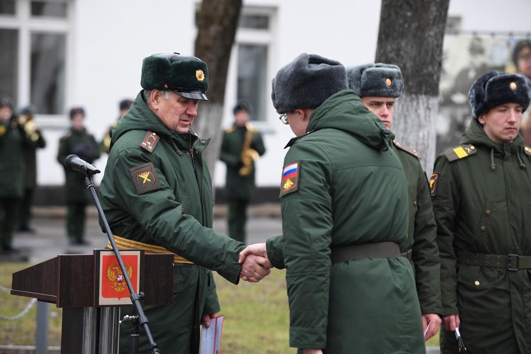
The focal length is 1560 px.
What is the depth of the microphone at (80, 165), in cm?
742.6
